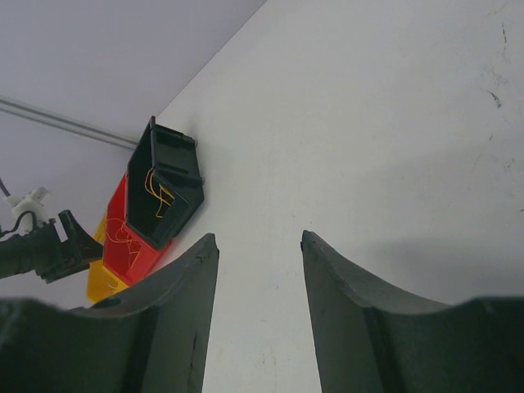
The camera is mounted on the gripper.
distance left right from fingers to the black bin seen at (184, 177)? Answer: 11.4 cm to the left
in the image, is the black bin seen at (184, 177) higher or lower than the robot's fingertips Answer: higher
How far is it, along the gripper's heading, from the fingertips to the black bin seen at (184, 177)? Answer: 24.4 cm
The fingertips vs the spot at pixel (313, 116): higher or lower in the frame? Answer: lower
